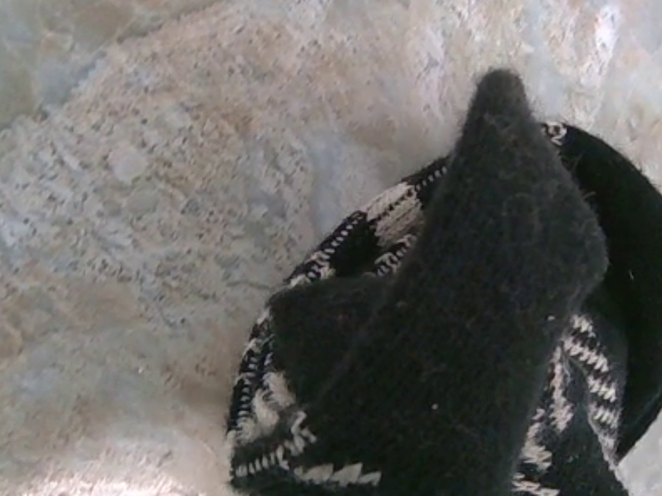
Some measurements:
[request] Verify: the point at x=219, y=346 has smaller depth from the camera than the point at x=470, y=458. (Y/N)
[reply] N
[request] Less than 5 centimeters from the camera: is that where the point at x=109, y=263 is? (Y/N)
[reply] N
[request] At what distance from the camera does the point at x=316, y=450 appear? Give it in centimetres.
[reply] 6.3 centimeters
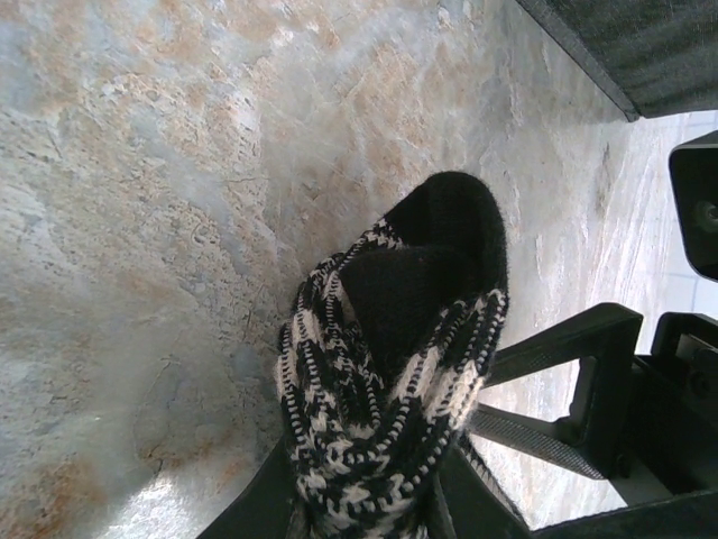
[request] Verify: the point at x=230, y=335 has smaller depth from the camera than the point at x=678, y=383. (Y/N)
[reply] Y
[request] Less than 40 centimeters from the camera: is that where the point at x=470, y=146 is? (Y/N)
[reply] Y
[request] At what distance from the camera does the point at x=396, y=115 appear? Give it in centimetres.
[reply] 12.8 centimeters
